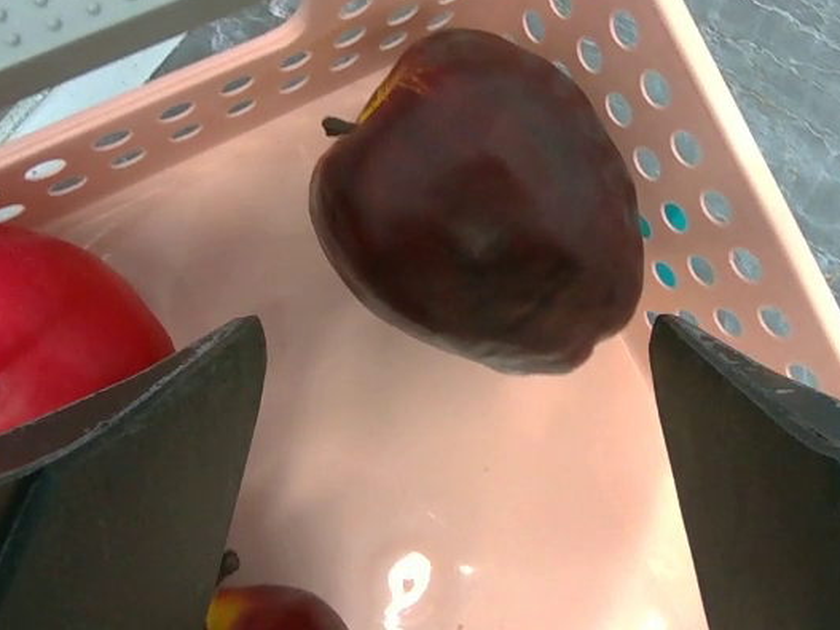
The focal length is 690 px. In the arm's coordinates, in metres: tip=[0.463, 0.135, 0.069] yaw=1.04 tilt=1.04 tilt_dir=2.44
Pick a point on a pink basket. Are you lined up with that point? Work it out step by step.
Pink basket: pixel (458, 501)
Where the gripper would land if it went straight down: (447, 335)
Error right in the image ~ 0.015 m
Error up in the image ~ -0.047 m
Image right, in the arm's axes = (cos(yaw), sin(yaw)) = (cos(1.04), sin(1.04)) = (0.506, 0.862)
Image up, in the arm's axes = (-sin(yaw), cos(yaw)) = (-0.862, 0.506)
Move = error right * image right + error up * image up = 0.015 * (0.506, 0.862) + (-0.047) * (-0.862, 0.506) = (0.048, -0.011) m
Target = tip + move = (0.463, 0.135) + (0.048, -0.011) = (0.511, 0.124) m
Length of the move = sqrt(0.048**2 + (-0.011)**2) = 0.049 m
Lined up (within 0.02 m)? 0.049 >= 0.02, so no
